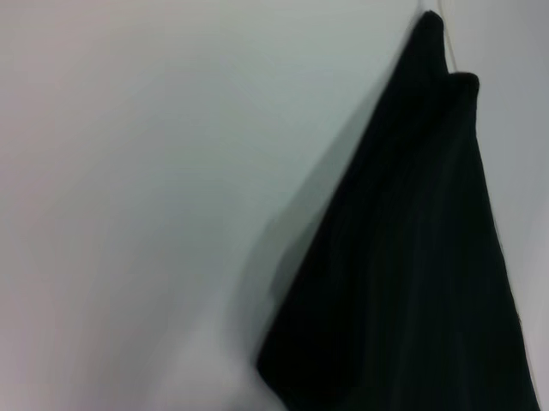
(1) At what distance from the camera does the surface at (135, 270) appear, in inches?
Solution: 5.4
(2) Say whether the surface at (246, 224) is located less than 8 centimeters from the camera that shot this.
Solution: nope
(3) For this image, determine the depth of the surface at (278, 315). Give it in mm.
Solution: 191
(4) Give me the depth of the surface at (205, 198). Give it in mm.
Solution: 159
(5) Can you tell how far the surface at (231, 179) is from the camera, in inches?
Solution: 6.6
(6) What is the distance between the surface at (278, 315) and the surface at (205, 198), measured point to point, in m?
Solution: 0.058
